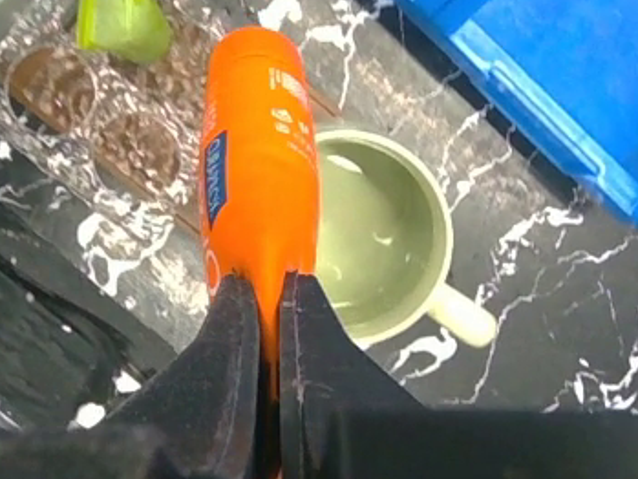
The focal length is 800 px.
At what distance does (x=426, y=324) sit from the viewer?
460 millimetres

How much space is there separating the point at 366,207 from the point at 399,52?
95 mm

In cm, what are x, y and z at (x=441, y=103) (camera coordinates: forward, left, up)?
(44.2, -6.8, 7.6)

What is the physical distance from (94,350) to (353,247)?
0.161 meters

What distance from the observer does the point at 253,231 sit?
15.5cm

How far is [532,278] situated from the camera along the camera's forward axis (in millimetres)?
461

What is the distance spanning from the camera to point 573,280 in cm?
46.4

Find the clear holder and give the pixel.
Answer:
(94,114)

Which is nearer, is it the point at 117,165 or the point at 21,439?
the point at 21,439

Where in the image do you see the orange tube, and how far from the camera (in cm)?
(258, 169), 16.8 cm

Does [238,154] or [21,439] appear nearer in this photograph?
[21,439]

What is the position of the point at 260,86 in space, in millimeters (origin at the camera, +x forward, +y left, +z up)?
(197, 15, 39)

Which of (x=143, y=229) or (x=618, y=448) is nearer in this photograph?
(x=618, y=448)

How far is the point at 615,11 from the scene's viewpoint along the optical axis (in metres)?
0.440

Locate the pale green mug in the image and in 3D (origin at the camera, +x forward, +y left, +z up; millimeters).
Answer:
(377,233), at (406, -29, 4)

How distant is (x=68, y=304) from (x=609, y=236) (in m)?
0.312

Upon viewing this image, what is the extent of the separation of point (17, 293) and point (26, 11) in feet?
0.582

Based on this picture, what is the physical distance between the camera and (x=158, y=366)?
1.499ft

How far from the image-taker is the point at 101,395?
0.449 meters

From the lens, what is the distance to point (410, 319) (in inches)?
13.34
